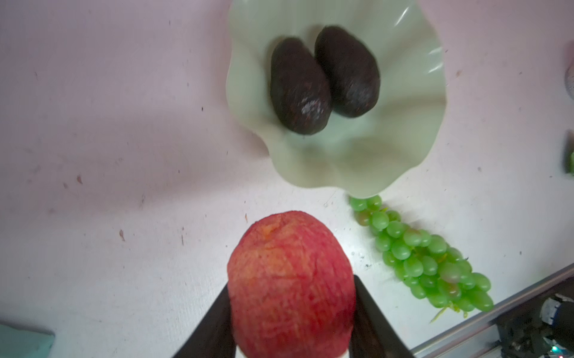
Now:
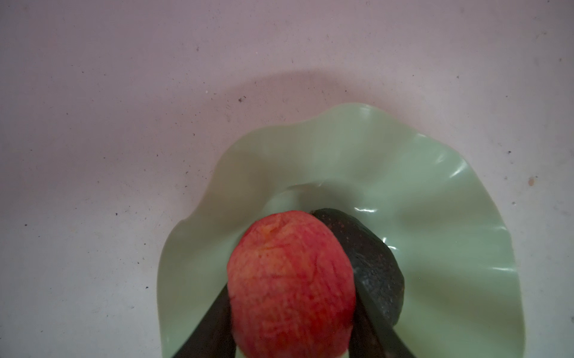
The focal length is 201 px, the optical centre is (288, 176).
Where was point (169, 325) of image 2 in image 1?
[236, 42]
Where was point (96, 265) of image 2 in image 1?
[147, 58]
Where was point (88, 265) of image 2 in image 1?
[140, 57]
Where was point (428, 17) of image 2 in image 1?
out of view
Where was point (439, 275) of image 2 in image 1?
[400, 99]
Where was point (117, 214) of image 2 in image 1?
[170, 22]
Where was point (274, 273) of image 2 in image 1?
moved
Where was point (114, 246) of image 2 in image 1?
[164, 47]
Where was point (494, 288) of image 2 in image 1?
[432, 91]
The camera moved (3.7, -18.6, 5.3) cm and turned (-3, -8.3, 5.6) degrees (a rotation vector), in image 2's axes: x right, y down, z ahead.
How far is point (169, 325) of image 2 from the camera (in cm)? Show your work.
Match in image 1: (236, 42)
Lens distortion: small, but non-square pixels can throw off triangulation
Depth ≈ 11.1 cm
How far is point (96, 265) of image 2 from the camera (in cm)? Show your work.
Match in image 1: (147, 58)
Lens distortion: small, but non-square pixels can throw off triangulation
Depth ≈ 17.2 cm
